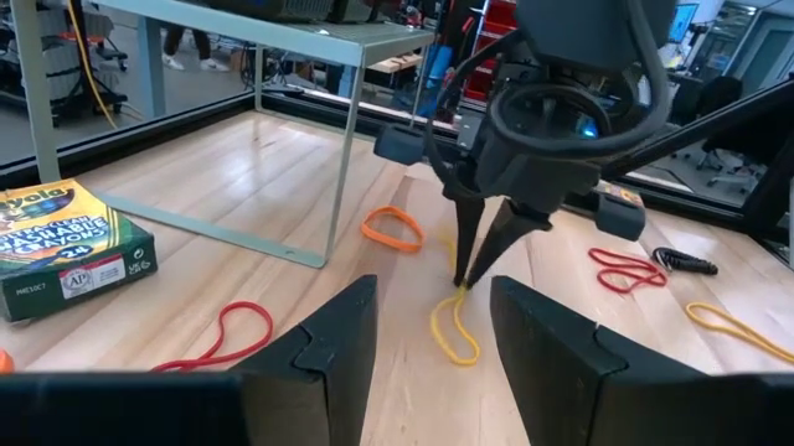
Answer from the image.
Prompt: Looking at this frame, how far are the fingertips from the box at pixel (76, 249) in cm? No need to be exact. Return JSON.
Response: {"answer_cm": 22}

